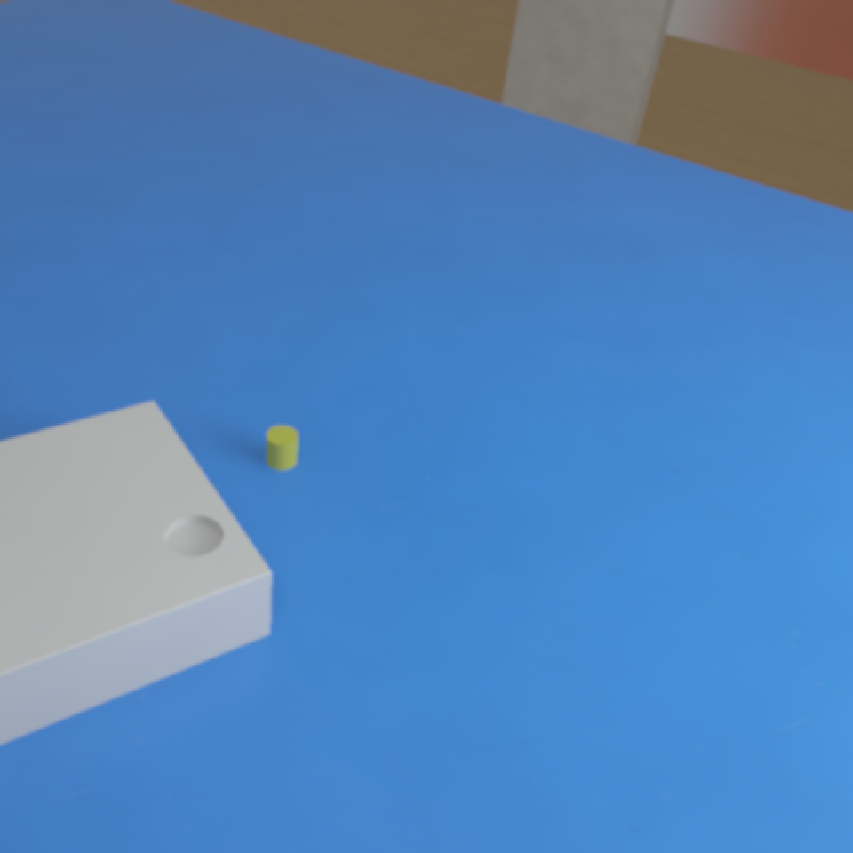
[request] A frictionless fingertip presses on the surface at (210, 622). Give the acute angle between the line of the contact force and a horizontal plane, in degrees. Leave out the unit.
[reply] 0
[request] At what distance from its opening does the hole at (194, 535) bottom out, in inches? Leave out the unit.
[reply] 0.2
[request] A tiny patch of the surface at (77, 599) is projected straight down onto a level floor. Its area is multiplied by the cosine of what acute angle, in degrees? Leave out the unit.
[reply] 0
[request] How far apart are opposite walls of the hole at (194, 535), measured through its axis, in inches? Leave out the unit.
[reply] 0.8
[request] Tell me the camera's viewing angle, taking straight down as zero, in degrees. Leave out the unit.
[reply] 52
